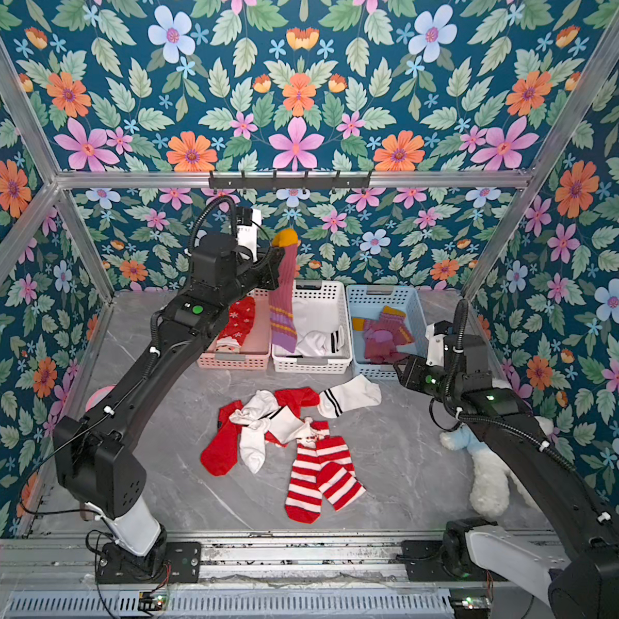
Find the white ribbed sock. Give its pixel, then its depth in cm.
(262, 416), 92.2 cm
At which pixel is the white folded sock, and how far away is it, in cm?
(359, 392), 99.1 cm
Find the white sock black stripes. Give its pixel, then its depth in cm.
(337, 337), 107.7 cm
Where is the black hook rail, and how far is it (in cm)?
(305, 182), 93.1 cm
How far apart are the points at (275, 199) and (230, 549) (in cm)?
84.1
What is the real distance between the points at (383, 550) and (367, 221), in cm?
81.2
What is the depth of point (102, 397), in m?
0.961
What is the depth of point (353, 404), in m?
0.973
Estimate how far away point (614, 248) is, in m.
0.751
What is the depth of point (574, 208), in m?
0.847
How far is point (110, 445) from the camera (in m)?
0.432
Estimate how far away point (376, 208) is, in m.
1.036
